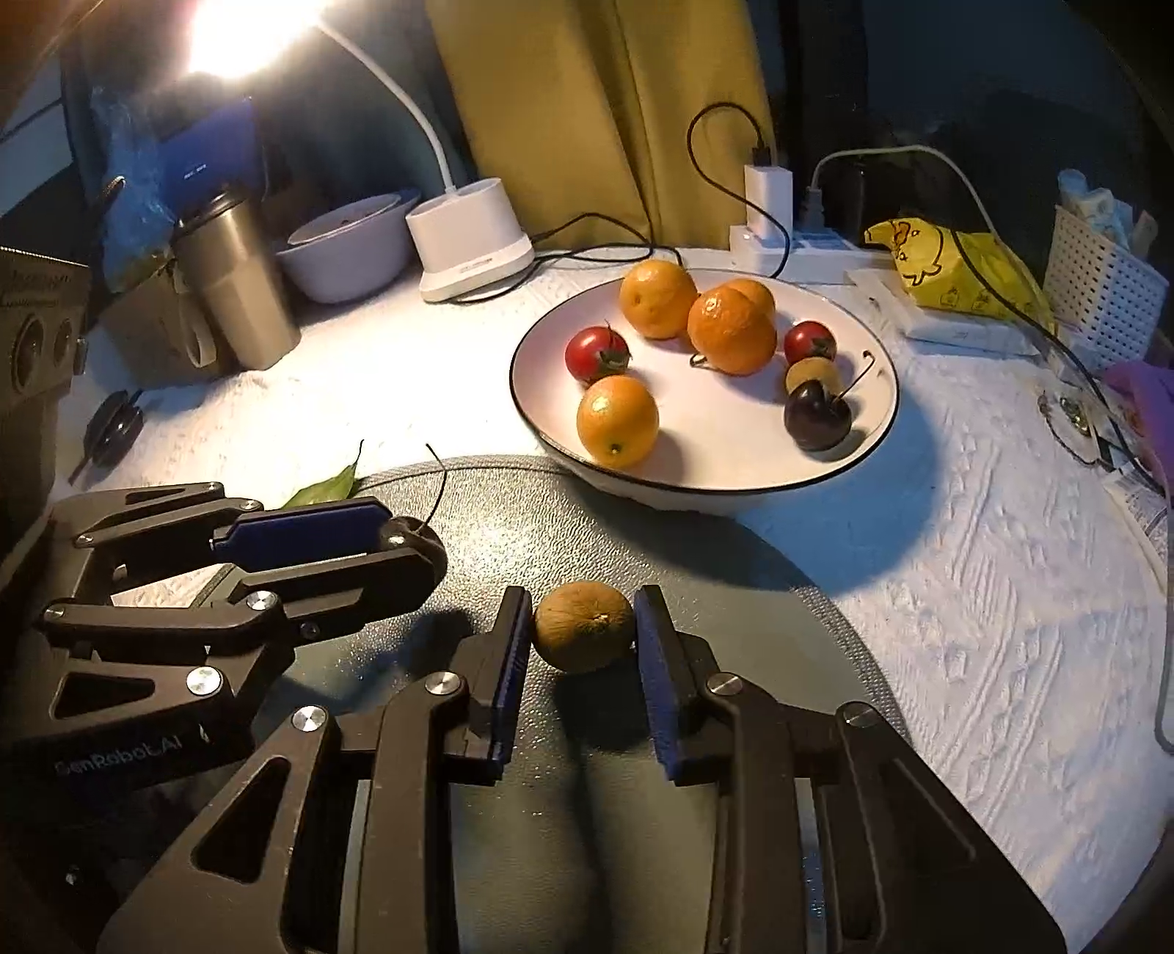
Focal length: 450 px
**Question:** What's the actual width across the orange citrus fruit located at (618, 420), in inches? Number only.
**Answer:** 1.2

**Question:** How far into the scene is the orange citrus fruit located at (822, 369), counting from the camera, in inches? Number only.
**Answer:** 6.7

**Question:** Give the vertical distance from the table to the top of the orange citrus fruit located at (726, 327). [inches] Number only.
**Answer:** 1.8

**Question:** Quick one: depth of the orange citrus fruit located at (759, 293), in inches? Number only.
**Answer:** 8.3

